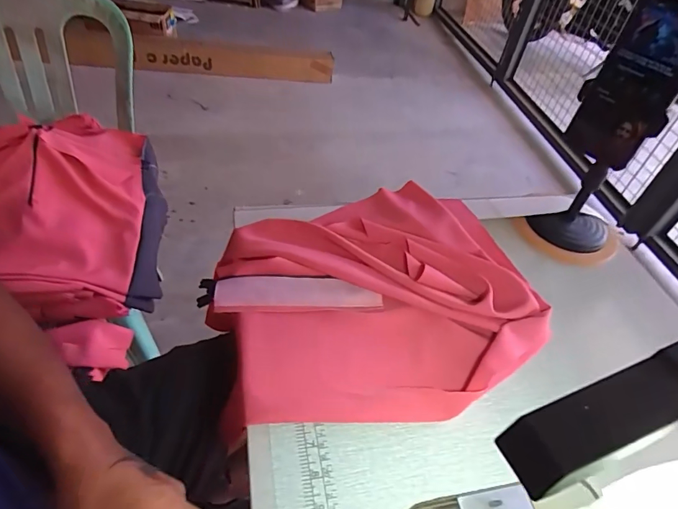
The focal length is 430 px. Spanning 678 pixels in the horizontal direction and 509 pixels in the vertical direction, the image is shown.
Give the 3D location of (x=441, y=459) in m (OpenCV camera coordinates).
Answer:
(0.091, 0.182, 0.381)

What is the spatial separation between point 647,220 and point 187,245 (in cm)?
176.3

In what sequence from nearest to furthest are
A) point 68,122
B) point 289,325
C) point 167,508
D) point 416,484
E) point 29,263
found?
1. point 167,508
2. point 416,484
3. point 289,325
4. point 29,263
5. point 68,122

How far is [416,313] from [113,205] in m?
0.646

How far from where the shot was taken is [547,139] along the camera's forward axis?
85.17 inches

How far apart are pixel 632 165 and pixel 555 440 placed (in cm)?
207.8

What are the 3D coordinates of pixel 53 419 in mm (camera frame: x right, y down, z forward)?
(-220, 128, 331)

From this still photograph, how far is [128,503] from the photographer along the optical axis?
0.309 meters

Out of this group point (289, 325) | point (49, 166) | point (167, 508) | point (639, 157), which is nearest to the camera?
point (167, 508)

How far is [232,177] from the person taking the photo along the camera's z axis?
1.693 meters

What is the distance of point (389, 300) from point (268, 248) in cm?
15.4

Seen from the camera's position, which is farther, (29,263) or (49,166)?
(49,166)

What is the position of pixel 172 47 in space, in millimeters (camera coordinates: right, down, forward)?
(-872, -1087, 2256)

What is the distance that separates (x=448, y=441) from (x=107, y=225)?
0.720 m

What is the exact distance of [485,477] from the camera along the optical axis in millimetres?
374

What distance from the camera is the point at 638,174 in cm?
178.6

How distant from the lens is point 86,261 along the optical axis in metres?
0.766

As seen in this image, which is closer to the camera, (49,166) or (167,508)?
(167,508)

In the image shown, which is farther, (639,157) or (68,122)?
(639,157)

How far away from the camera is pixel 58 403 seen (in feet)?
1.122

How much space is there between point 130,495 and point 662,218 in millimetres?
1965

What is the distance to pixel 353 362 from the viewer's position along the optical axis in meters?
0.430

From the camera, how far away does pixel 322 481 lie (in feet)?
1.170
